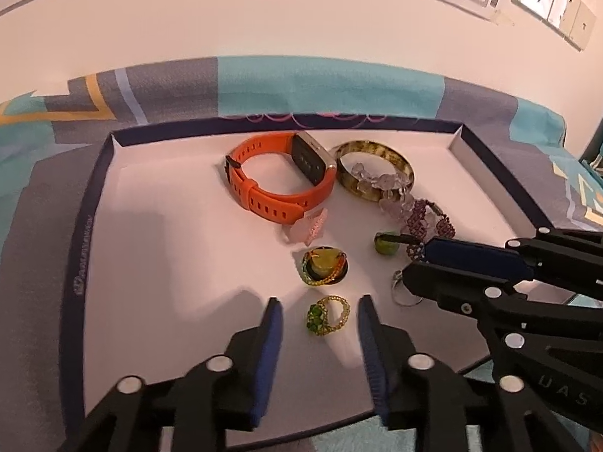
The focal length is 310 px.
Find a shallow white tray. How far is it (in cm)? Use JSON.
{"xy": [88, 255], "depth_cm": 11.6}
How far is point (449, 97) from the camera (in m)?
0.325
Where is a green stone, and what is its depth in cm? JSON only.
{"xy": [327, 316], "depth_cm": 14.3}
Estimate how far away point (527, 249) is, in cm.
12.7
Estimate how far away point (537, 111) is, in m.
0.397
